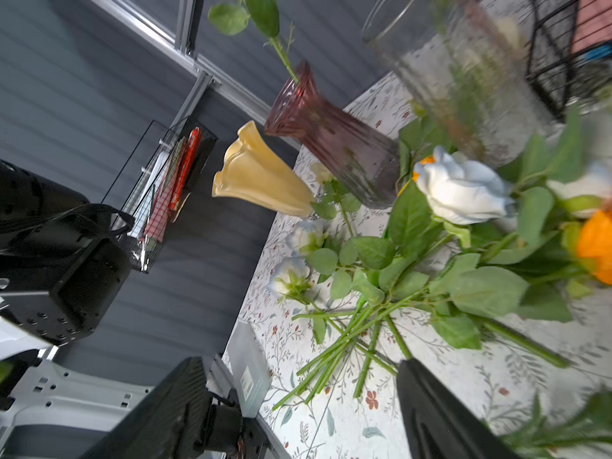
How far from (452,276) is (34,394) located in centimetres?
50.7

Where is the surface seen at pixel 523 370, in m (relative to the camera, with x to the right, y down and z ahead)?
(0.168, 0.101, 0.203)

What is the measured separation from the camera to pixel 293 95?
0.971 ft

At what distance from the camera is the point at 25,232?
0.533ft

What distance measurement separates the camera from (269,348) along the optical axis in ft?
1.721

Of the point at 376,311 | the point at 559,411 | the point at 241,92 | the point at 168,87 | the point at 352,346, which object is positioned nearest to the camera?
the point at 559,411

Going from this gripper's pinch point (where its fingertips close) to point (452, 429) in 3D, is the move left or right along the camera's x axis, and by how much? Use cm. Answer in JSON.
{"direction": "right", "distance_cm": 3.3}

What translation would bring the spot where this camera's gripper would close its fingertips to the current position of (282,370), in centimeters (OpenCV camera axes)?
(-4.2, 18.2, 36.1)

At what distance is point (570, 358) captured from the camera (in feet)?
0.612

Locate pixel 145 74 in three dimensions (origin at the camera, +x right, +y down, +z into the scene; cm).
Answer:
(-45.9, -41.3, 71.9)

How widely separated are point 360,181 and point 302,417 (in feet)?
1.066

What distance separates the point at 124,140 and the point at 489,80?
79.8 cm

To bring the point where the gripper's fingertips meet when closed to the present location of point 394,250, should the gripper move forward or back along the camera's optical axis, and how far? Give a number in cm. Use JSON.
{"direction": "forward", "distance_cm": 16.6}

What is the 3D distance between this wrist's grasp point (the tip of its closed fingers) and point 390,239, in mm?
186

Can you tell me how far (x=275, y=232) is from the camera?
77.4 centimetres

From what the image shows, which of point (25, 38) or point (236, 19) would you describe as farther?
point (25, 38)

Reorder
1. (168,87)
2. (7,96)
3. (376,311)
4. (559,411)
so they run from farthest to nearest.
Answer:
(168,87)
(7,96)
(376,311)
(559,411)

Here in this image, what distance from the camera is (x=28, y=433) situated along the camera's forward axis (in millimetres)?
540

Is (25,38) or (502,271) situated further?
(25,38)

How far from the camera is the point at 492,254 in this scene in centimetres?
22.0

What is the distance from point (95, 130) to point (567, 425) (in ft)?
3.024

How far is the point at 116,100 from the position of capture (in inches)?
26.58

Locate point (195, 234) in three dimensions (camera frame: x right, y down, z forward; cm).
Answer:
(-32.4, 1.3, 74.8)

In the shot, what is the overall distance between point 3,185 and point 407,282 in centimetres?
33.5

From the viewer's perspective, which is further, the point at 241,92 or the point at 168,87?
the point at 241,92

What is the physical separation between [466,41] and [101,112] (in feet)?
2.673

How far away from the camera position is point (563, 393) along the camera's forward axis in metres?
0.183
